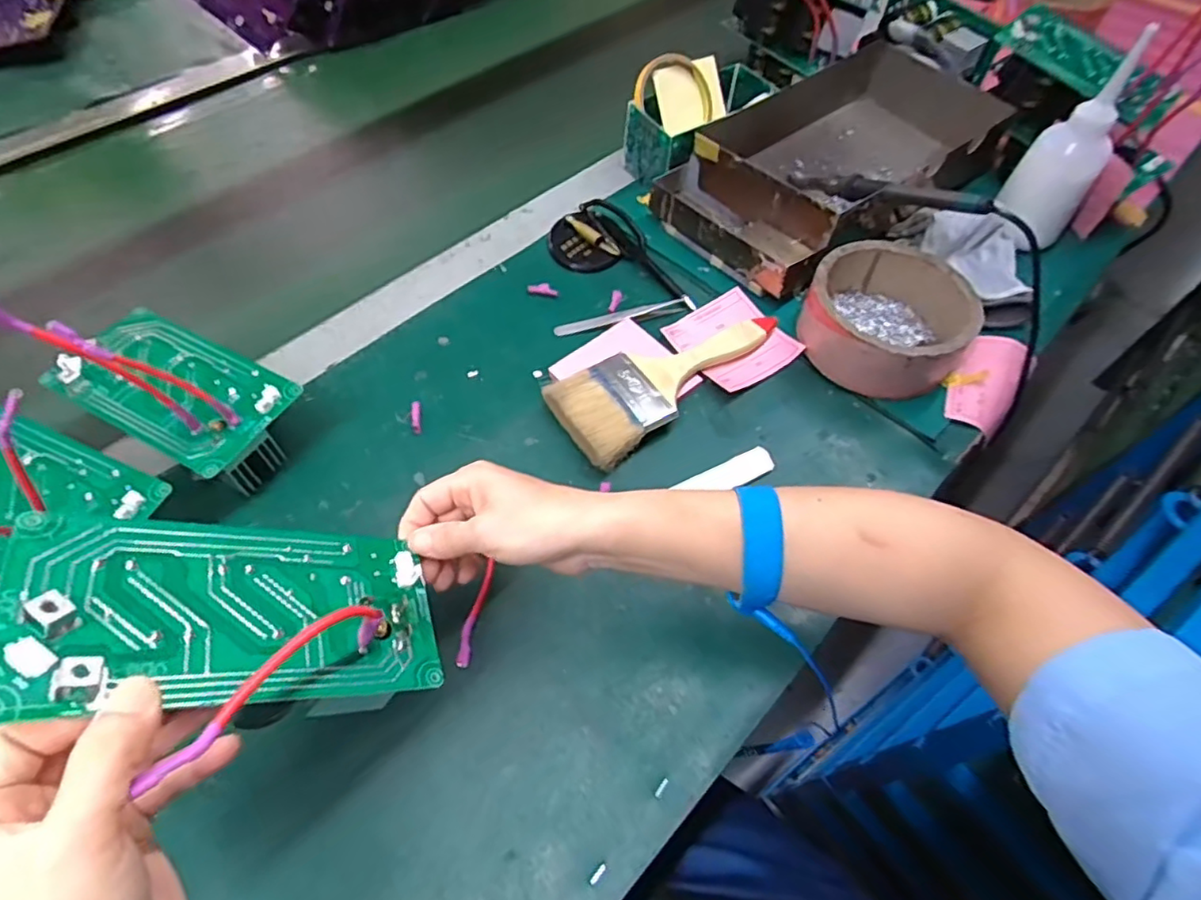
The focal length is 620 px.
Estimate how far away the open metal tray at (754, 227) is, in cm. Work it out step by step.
Opposite edges: (660, 177), (814, 269)
Physical size across the line of sight ~ 15.5 cm
Size in the image = sqrt((814 - 660)**2 + (269 - 177)**2) = 179 px
Distance = focal length * physical size / size in the image = 620 * 15.5 / 179 = 53.7 cm
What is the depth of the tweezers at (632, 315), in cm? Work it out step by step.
Opposite edges: (553, 332), (692, 301)
Physical size across the line of sight ~ 12.0 cm
Size in the image = sqrt((692 - 553)**2 + (332 - 301)**2) = 142 px
Distance = focal length * physical size / size in the image = 620 * 12.0 / 142 = 52.4 cm
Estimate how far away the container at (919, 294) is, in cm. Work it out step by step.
Opposite edges: (797, 319), (984, 319)
Physical size across the line of sight ~ 14.9 cm
Size in the image = 984 - 797 = 187 px
Distance = focal length * physical size / size in the image = 620 * 14.9 / 187 = 49.4 cm
